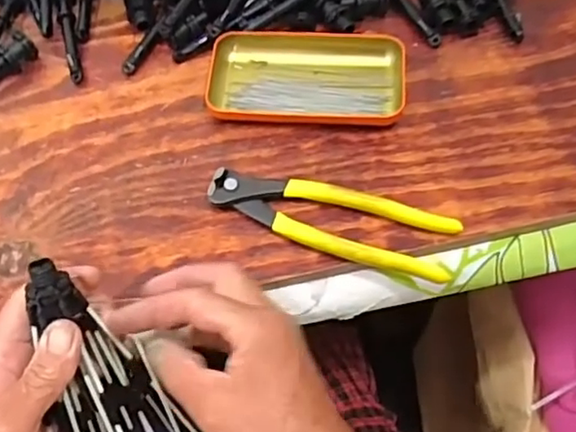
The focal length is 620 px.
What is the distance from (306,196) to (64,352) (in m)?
0.185

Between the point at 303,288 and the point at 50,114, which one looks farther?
the point at 50,114

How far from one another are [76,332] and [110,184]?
0.148m

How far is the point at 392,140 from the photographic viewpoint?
45.5 cm

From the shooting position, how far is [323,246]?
40.3 cm

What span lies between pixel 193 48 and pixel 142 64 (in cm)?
4.4

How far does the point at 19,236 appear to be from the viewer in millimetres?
425

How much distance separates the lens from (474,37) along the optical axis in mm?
502

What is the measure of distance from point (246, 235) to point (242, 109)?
0.110 m

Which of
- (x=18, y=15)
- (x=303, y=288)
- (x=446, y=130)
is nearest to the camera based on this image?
(x=303, y=288)

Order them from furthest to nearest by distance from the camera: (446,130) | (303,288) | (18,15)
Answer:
(18,15), (446,130), (303,288)

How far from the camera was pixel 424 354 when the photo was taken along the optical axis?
959mm

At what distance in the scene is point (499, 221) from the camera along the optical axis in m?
0.420

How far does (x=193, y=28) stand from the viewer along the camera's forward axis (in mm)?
495

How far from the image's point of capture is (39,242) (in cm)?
42.3

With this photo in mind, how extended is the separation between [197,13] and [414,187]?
0.226m

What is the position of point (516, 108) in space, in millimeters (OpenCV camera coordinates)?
(168, -79, 463)

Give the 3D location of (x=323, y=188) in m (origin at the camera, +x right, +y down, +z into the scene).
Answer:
(0.024, -0.019, 0.423)

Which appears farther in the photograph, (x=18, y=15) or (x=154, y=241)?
(x=18, y=15)

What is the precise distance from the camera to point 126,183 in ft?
1.452

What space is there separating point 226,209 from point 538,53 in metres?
0.276

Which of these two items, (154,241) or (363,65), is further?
(363,65)

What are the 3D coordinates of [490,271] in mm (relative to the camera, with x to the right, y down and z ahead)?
(138, 38, 429)
